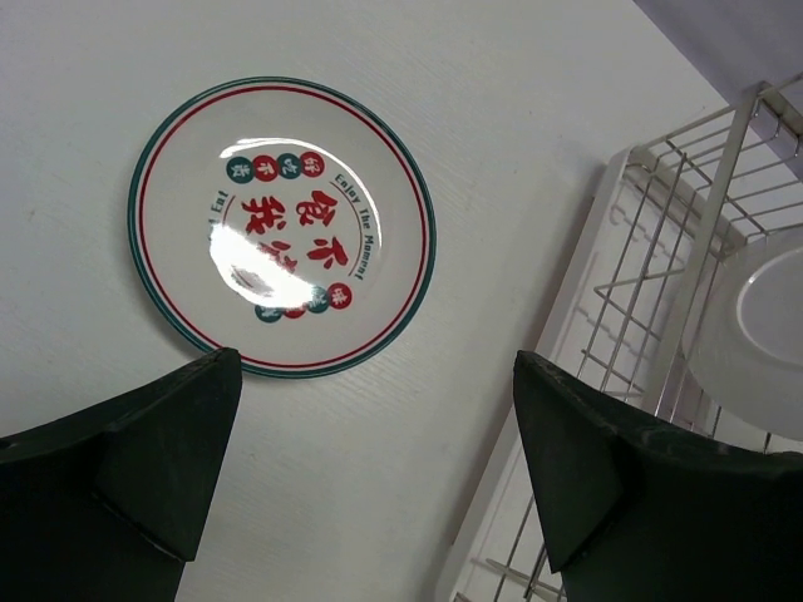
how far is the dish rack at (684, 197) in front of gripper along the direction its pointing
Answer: about 29.4 cm
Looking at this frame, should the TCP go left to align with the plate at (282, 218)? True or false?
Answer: true
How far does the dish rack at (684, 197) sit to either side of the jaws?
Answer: right by 28.1 cm
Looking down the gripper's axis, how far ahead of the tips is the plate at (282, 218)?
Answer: about 17.6 cm
